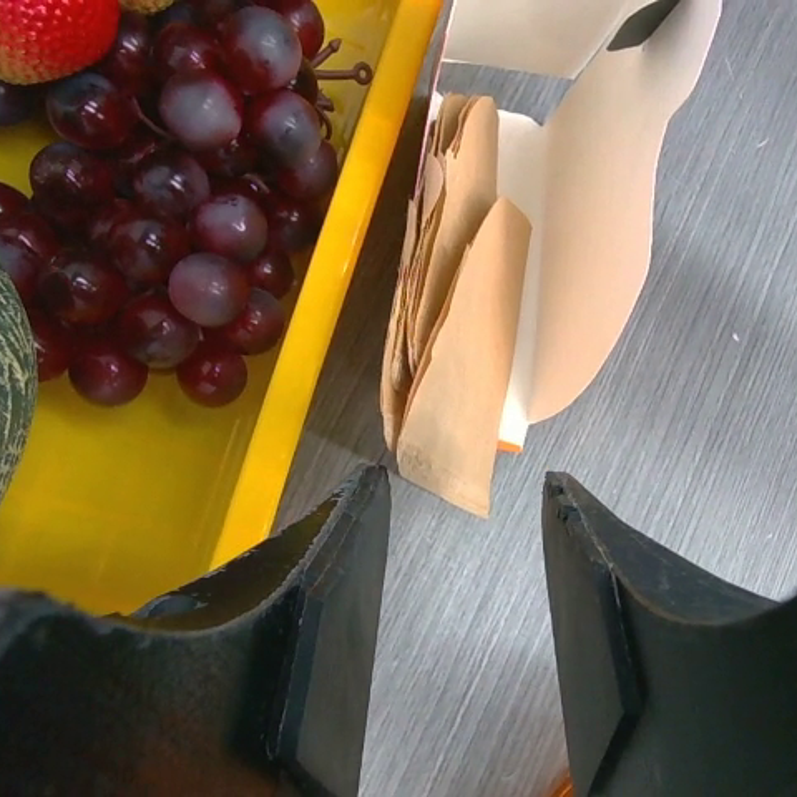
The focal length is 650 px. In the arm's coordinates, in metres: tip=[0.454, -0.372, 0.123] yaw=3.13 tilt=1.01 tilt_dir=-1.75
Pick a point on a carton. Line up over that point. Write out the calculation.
Carton: pixel (482, 286)
Spot straight below the gripper: (395, 479)
Error right in the image: about 0.012 m
Error up in the image: about 0.054 m
Image right, in the arm's axes = (cos(yaw), sin(yaw)) = (cos(3.13), sin(3.13)) = (-1.000, 0.012)
Image up, in the arm's axes = (-sin(yaw), cos(yaw)) = (-0.012, -1.000)
Move = error right * image right + error up * image up = 0.012 * (-1.000, 0.012) + 0.054 * (-0.012, -1.000) = (-0.013, -0.054) m
Target = tip + move = (0.454, -0.372) + (-0.013, -0.054) = (0.441, -0.426) m
Length of the move = sqrt((-0.013)^2 + (-0.054)^2) = 0.056 m
Lined up already (within 0.02 m)? 0.056 >= 0.02, so no
